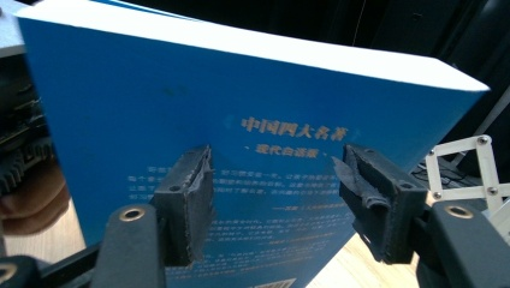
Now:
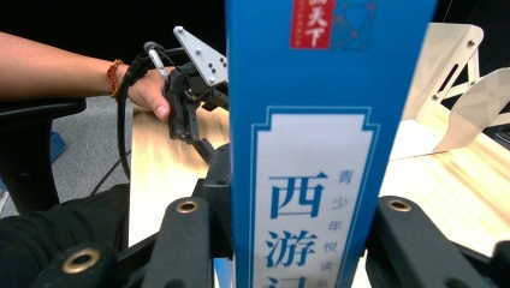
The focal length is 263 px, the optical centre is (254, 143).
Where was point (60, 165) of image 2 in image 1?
out of view
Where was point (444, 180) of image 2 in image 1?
hidden
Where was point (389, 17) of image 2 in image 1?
moved
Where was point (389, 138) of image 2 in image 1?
moved
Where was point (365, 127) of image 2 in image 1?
moved
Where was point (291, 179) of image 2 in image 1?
moved
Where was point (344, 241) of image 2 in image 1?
moved
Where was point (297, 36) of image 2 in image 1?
moved
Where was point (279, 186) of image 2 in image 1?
moved
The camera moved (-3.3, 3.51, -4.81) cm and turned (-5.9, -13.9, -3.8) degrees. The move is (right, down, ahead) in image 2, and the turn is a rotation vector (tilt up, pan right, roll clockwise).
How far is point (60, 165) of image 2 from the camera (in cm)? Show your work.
Same point in image 1: out of view, so can't triangulate
Estimated depth ≈ 108.3 cm
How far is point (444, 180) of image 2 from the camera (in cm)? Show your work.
Same point in image 1: hidden, so can't triangulate
Estimated depth ≈ 37.4 cm
